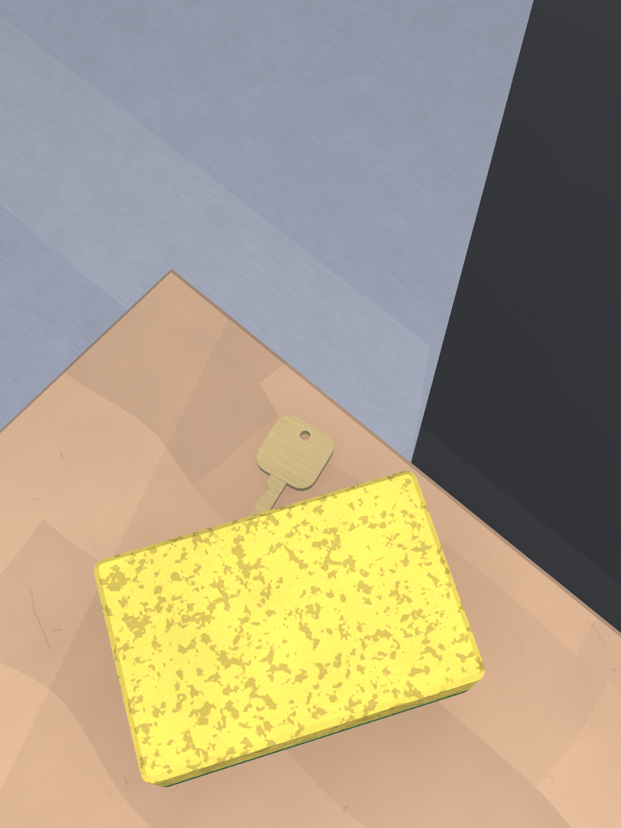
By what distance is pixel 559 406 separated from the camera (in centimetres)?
94.3

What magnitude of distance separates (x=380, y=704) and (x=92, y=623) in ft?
0.367

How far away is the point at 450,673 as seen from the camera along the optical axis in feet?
1.096

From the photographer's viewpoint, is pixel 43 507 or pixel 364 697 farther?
pixel 43 507

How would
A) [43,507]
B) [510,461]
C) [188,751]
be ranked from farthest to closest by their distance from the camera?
[510,461] → [43,507] → [188,751]

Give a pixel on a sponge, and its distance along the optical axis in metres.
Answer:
(284,628), 0.340 metres

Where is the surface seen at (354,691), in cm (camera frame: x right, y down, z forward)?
(1.4, 8.9, 33.2)

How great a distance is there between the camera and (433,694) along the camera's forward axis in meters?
0.334

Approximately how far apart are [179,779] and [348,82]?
1391mm

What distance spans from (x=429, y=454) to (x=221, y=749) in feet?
3.188

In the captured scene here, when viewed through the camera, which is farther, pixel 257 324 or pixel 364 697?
pixel 257 324

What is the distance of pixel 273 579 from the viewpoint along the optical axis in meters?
0.346

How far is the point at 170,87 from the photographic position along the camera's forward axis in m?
1.579

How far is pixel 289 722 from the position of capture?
329 millimetres

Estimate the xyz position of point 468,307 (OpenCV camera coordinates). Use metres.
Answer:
(0.141, -0.095, 0.926)

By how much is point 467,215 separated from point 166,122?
18.48 inches

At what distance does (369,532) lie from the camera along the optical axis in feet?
1.153

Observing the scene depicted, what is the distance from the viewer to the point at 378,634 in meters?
0.339
